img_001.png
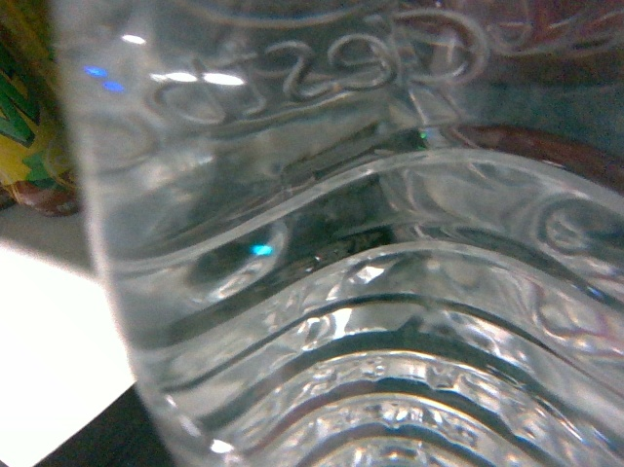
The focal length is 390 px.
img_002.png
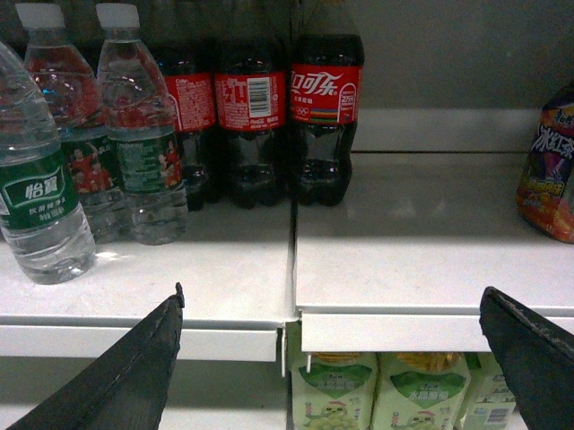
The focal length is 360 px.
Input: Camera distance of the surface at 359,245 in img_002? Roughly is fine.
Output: around 14 inches
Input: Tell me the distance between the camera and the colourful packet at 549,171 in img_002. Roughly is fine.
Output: around 14 inches
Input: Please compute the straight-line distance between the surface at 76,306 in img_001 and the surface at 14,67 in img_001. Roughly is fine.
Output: around 7 inches
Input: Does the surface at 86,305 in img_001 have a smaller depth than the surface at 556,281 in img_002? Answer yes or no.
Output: yes
